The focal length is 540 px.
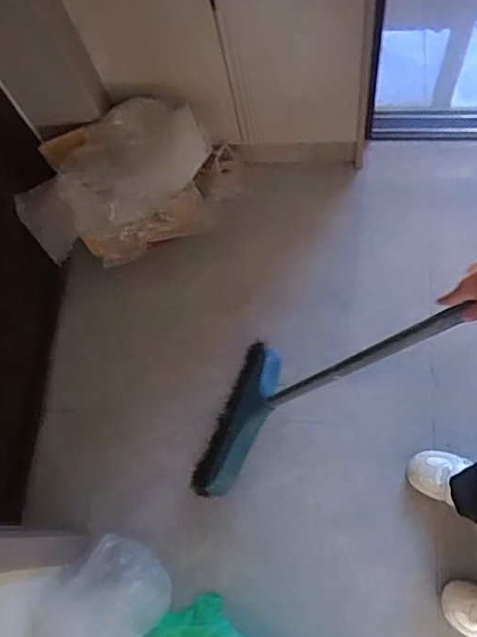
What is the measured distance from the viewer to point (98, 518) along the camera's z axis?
1.198m

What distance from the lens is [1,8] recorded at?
1.220m

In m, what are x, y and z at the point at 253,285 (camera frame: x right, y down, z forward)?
(0.040, -0.081, 1.392)

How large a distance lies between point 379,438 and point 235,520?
14.83 inches

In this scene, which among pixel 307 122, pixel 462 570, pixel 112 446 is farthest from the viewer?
pixel 307 122

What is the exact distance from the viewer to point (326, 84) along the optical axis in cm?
133.7

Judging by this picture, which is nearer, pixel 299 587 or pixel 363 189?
pixel 299 587

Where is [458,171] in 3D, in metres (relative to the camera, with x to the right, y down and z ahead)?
(0.622, -0.412, 1.528)

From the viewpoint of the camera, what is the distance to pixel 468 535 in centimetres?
110.2

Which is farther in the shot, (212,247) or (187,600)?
(212,247)

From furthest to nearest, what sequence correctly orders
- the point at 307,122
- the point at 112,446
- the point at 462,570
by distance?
the point at 307,122
the point at 112,446
the point at 462,570

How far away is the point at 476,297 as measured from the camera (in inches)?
22.91

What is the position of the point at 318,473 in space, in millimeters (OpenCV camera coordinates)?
(185, 357, 1216)

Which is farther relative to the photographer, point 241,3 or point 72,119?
point 72,119

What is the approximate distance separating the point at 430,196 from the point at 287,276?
20.04 inches

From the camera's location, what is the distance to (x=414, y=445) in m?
1.196

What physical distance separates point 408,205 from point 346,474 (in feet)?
2.477

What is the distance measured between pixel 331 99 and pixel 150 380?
80.9cm

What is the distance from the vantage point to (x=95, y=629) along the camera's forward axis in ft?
2.942

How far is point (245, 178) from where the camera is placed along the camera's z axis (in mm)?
1440

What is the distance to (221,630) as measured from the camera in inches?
37.78

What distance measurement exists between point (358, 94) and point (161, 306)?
0.700 metres

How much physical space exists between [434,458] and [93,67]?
109.5cm
